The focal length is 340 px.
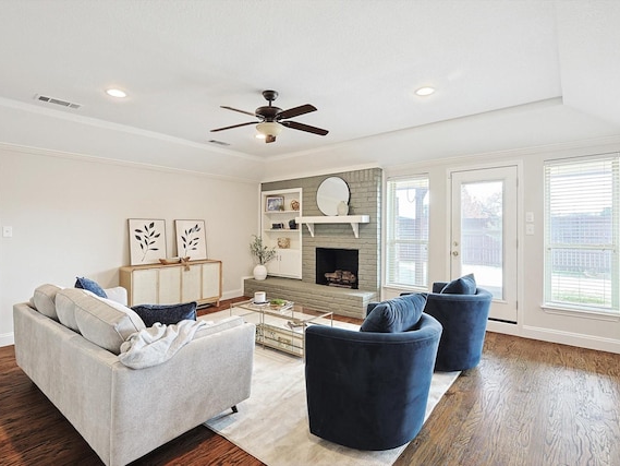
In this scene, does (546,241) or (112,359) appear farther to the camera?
(546,241)

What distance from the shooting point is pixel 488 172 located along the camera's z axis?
14.5ft

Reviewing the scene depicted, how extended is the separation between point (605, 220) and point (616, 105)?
54.2 inches

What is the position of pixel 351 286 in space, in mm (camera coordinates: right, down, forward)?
(693, 896, 5703)

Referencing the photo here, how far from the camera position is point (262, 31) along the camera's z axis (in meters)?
2.17

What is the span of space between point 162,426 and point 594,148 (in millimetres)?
4833

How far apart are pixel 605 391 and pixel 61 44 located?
4.91 meters

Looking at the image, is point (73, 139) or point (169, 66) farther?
point (73, 139)

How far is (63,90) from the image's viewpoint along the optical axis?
3.12 meters

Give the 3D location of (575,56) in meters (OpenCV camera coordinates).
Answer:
(1.77, -1.18, 2.28)

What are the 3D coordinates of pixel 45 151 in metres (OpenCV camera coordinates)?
(-3.25, -1.00, 4.15)

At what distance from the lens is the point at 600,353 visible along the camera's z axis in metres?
3.68

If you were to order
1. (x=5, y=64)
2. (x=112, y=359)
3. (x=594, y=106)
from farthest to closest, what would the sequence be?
(x=594, y=106) > (x=5, y=64) > (x=112, y=359)

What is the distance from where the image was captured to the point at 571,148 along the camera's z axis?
3.90 m

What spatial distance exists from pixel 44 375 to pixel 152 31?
2.46 m

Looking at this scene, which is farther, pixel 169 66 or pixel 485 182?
pixel 485 182

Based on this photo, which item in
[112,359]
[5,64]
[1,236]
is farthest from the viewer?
[1,236]

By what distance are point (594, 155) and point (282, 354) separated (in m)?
4.05

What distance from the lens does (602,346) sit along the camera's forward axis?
12.3 ft

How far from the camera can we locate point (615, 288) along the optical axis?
12.2 ft

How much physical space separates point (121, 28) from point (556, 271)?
4.85 metres

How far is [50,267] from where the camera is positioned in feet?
14.1

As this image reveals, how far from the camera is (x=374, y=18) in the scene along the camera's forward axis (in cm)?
202
